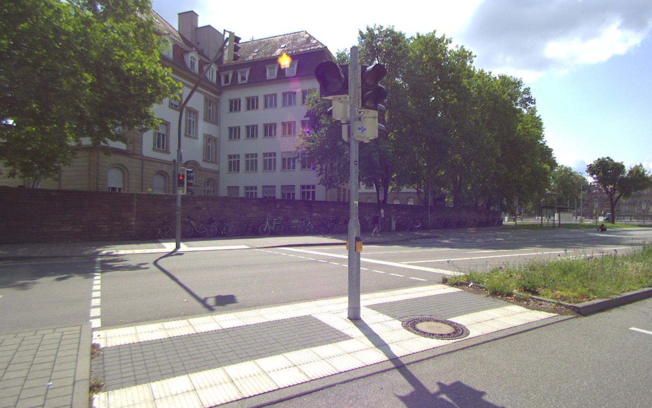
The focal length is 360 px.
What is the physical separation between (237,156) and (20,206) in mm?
26228

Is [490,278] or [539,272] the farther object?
[539,272]

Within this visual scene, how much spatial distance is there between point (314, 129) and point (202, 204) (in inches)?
584

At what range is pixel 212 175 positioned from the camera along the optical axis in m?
41.3

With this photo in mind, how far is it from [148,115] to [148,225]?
522cm

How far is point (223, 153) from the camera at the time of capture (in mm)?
41522

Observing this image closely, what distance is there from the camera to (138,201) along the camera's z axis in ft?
59.4

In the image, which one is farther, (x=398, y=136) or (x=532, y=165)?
(x=532, y=165)

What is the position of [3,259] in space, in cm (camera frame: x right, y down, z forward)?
(-992, 163, 1099)

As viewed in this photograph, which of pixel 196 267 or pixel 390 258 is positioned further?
pixel 390 258

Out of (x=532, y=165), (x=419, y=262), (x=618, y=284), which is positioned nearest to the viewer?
(x=618, y=284)

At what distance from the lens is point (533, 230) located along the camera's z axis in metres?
34.7

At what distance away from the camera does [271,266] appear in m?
9.26

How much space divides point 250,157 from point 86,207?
2851cm

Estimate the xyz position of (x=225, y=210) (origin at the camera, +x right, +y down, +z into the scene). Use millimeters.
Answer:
(-5924, 367, 21180)

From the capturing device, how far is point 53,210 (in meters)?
16.0

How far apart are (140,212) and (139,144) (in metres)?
16.2

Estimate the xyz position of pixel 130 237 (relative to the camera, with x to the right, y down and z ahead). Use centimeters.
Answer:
(-954, 155, 1757)

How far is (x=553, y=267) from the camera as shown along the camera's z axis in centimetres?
779

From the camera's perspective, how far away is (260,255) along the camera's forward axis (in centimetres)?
1186

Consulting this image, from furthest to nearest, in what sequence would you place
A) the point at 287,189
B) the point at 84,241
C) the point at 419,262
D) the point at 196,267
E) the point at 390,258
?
the point at 287,189 → the point at 84,241 → the point at 390,258 → the point at 419,262 → the point at 196,267

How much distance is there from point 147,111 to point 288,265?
10.7 meters

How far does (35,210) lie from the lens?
15.6m
